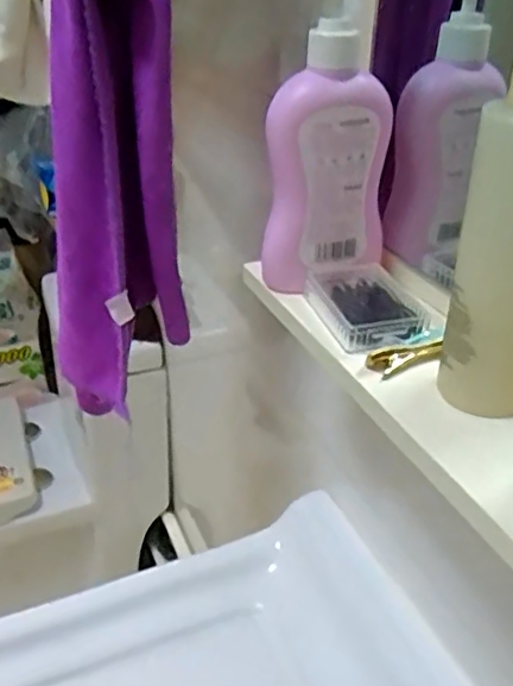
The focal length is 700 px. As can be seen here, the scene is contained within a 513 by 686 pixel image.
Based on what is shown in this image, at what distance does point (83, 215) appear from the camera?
57.7 centimetres

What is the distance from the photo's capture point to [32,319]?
204.8 centimetres

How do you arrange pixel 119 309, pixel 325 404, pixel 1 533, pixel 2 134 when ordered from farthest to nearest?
pixel 2 134 > pixel 1 533 > pixel 325 404 > pixel 119 309

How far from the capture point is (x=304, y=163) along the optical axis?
431 millimetres

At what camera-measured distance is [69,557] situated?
141.1 centimetres

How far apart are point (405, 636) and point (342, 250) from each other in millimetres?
321

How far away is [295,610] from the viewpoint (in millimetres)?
627

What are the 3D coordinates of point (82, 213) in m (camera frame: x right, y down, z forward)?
(-0.144, -0.107, 0.576)

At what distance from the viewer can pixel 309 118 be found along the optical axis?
0.416 m

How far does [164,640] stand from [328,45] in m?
0.505

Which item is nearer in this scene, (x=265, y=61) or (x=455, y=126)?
(x=455, y=126)

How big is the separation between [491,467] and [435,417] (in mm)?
41

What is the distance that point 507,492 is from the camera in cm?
31.5

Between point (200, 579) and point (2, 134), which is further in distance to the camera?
point (2, 134)

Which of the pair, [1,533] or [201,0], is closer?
[201,0]

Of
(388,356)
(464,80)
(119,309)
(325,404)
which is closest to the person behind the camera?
(388,356)

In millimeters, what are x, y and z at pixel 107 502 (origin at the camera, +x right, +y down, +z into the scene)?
(-315, 336, 1483)

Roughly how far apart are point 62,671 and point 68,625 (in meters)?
0.041

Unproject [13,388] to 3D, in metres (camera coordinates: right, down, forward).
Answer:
(-0.702, 0.130, 2.023)

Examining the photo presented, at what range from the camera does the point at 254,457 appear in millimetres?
1411

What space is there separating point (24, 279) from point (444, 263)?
1.676 metres

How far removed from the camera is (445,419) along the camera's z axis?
359 millimetres

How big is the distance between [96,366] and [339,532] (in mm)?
273
